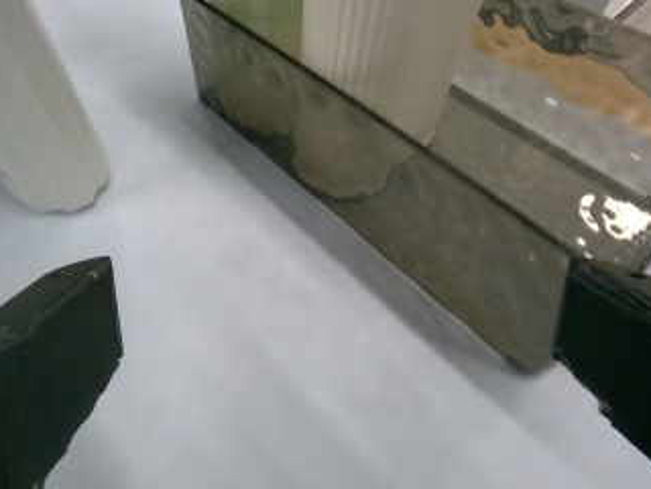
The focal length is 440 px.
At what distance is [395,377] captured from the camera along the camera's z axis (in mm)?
197

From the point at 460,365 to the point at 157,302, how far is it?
0.470 ft

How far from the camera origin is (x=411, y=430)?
185 mm

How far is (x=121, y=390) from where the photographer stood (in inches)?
7.19

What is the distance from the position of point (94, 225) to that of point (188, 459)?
13.1 cm

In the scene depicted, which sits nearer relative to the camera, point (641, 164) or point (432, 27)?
point (432, 27)

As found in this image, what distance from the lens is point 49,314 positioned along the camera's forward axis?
2.50 inches

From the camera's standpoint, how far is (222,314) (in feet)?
0.677

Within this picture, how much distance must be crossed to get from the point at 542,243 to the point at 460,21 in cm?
11.3

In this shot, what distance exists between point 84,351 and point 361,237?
0.178 meters

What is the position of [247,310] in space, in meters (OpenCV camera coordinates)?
(-0.037, 0.031, 0.208)

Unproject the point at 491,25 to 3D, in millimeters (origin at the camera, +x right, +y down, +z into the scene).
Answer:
(102, -135, 279)

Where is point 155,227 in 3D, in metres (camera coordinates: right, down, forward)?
(-0.091, -0.009, 0.231)

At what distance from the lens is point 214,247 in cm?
22.7

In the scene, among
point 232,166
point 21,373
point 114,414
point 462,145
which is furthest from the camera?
point 462,145

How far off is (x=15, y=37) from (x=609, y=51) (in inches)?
11.14

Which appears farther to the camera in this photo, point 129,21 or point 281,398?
point 129,21

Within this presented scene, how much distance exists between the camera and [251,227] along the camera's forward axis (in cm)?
23.6

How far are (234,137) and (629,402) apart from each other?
0.243 m

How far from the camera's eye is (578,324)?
83 mm

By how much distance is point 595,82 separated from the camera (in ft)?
0.834

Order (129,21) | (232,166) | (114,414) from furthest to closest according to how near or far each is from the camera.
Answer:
(129,21), (232,166), (114,414)

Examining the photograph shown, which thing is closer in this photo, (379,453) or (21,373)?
(21,373)
